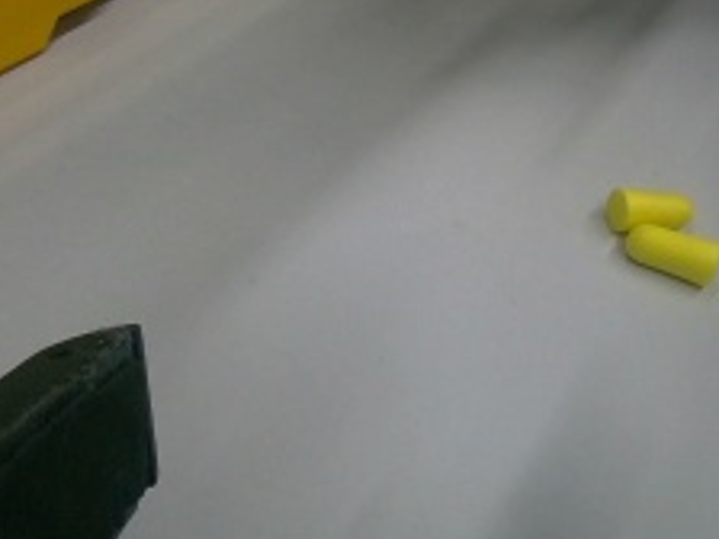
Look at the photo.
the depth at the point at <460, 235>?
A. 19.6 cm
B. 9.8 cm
A. 19.6 cm
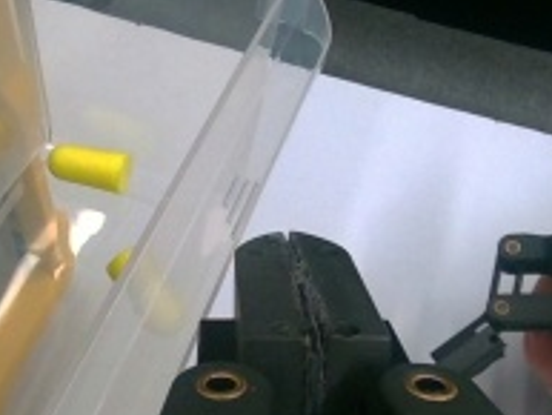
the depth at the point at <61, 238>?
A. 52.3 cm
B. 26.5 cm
B. 26.5 cm
